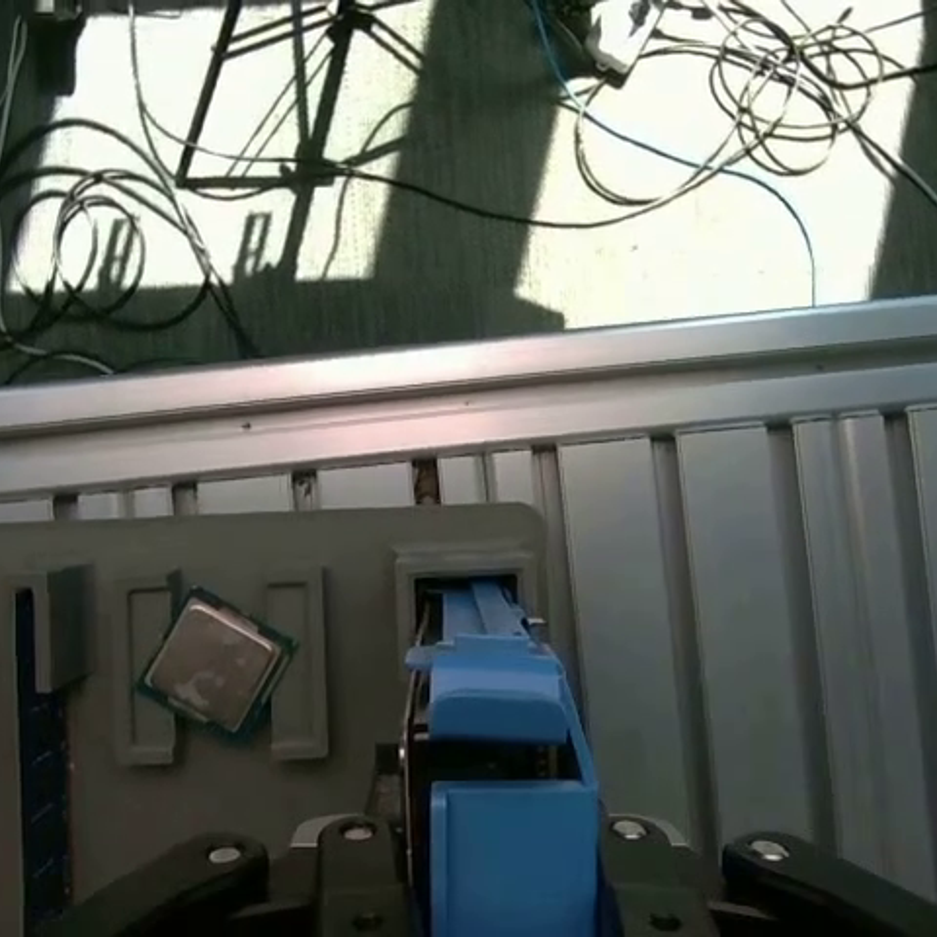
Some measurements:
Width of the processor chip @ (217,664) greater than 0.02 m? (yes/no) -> Yes
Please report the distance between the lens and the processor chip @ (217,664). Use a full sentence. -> In camera coordinates, the processor chip @ (217,664) has a depth of 0.226 m.
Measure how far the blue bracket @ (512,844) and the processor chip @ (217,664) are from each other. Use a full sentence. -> The Euclidean distance from the blue bracket @ (512,844) to the processor chip @ (217,664) measures 0.150 m.
